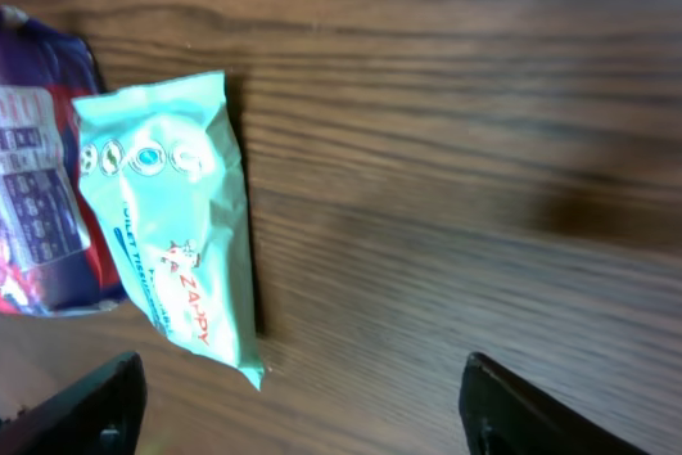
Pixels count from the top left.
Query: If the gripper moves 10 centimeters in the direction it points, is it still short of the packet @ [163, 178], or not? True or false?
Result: False
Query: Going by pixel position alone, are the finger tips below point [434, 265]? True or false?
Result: True.
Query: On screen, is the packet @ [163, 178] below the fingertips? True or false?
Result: False.
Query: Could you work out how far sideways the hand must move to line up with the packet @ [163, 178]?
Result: Estimate: 5.1 centimeters to the left.
